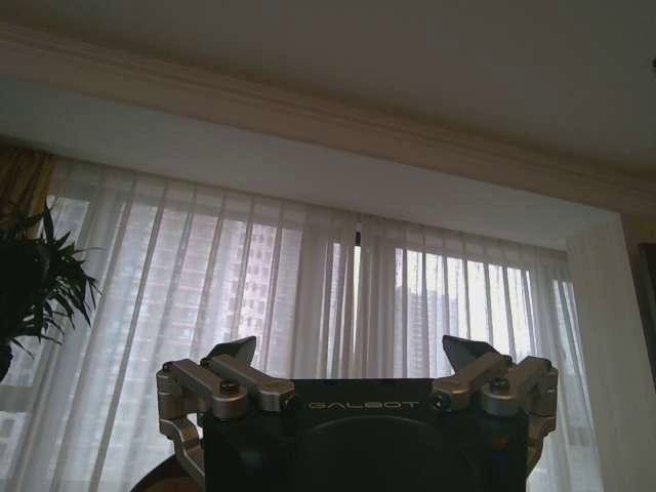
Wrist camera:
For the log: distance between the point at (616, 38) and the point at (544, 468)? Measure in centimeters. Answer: 254.2 centimeters
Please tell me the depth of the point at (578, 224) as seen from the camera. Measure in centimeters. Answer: 261.4 centimeters
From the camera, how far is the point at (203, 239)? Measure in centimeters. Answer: 260.2 centimeters
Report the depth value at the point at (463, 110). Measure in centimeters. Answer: 204.4 centimeters
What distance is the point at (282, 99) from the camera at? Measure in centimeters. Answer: 199.5 centimeters
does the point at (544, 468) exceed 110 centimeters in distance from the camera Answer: Yes
